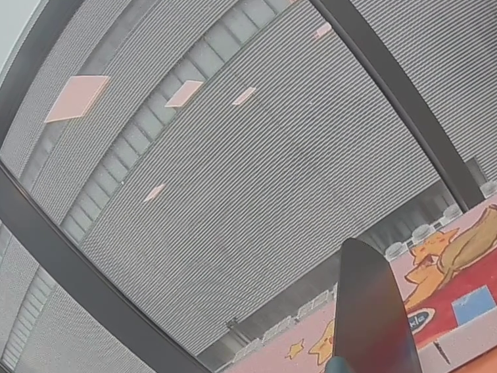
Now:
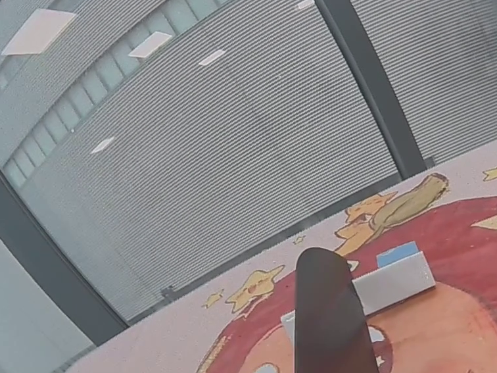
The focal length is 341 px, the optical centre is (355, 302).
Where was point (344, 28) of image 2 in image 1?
[367, 48]
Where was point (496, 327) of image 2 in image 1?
out of view
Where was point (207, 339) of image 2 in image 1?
out of view
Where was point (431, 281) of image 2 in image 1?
out of view
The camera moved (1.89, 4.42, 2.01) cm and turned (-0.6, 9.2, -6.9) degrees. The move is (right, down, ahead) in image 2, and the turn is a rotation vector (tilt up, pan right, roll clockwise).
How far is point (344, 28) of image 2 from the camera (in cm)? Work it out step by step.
Same point in image 1: (367, 48)
Lens distortion: too large to triangulate
Estimated depth ≈ 77.3 cm
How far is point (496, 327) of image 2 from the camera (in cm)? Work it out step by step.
Same point in image 1: out of view, so can't triangulate
Estimated depth ≈ 18.5 cm
